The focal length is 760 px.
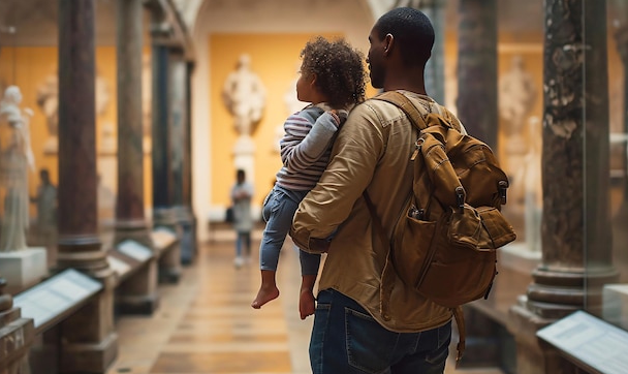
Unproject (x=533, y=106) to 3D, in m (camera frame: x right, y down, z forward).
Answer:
(2.08, -0.76, 7.19)

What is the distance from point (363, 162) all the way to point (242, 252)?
12.6 meters

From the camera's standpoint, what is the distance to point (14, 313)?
4.11m

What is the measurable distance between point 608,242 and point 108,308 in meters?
4.20

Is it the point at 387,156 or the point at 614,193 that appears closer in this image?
the point at 387,156

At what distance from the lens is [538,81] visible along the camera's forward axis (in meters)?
6.79

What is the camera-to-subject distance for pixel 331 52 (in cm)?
226

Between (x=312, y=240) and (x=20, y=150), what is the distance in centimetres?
413

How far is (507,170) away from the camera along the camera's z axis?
300 inches

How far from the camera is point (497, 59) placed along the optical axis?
697 cm

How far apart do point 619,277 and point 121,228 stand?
20.7 ft

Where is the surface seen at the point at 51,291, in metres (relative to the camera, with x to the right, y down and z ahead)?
(-1.89, 0.75, 5.48)

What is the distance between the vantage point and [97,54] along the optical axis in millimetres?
7919

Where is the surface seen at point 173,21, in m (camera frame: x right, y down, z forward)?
(-2.49, -2.93, 13.47)

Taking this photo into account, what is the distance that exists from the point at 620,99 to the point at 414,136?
242 centimetres

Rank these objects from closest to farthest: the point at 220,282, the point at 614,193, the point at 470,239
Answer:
the point at 470,239
the point at 614,193
the point at 220,282

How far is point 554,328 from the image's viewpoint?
4.15 meters

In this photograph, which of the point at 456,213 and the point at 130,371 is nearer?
the point at 456,213

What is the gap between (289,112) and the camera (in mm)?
20157

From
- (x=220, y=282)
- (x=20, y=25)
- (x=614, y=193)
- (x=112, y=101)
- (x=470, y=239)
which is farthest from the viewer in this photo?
(x=220, y=282)

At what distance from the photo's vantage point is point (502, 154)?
7487 millimetres

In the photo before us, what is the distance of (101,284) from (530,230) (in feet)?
12.6
